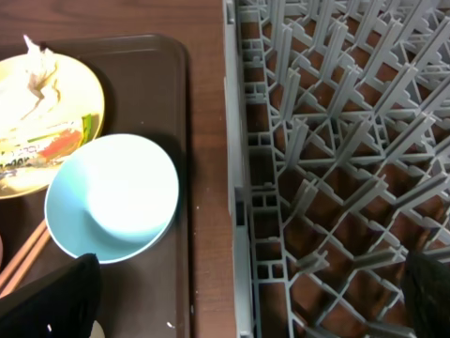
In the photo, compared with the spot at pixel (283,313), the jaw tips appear higher.
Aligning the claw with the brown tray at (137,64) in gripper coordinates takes 14.0 cm left and 3.1 cm up.
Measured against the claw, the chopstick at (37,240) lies left.
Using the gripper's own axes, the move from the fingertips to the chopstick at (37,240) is 20.7 cm left, 11.8 cm down and 16.8 cm forward.
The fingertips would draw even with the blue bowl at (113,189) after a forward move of 19.9 cm.
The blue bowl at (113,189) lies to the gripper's left.
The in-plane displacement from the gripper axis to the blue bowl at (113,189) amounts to 13.6 cm left and 7.7 cm down.
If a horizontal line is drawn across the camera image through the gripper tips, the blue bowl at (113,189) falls above it.
